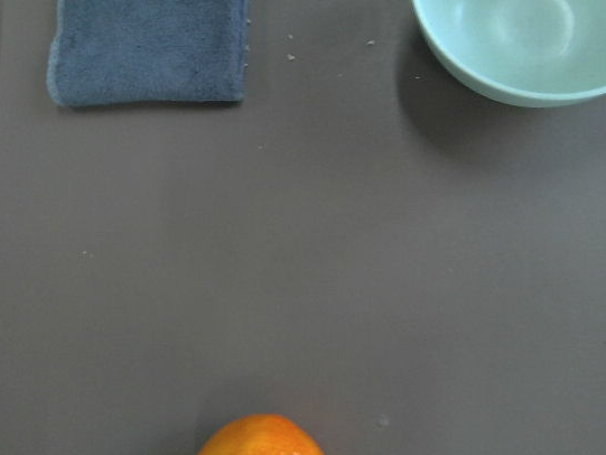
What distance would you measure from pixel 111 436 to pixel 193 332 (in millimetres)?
73

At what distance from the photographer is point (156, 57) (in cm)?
30.3

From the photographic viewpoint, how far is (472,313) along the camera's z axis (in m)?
0.269

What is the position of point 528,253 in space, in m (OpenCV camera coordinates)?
(0.117, 0.014, 0.267)

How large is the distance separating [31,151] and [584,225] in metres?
0.319

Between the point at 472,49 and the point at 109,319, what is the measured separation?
25.4 centimetres

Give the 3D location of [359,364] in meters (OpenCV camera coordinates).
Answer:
(0.030, 0.072, 0.275)

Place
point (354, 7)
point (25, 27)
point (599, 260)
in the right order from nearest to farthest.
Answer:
point (599, 260) < point (354, 7) < point (25, 27)

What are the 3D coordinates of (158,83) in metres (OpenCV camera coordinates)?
(-0.085, -0.085, 0.306)

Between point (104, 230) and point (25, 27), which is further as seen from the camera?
point (25, 27)

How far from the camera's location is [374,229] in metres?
0.281

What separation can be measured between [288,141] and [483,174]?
109mm

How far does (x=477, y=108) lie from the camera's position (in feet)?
0.915

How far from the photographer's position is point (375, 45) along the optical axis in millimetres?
291

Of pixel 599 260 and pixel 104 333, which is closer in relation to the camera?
pixel 599 260

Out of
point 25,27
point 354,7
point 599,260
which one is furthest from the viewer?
point 25,27

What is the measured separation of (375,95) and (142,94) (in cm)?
13.8

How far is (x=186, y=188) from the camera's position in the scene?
0.301 meters

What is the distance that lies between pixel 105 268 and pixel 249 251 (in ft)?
0.280

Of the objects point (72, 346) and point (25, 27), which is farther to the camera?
point (25, 27)

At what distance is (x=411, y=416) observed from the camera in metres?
0.268

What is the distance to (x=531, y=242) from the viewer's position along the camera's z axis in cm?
26.7

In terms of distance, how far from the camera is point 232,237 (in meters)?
0.294
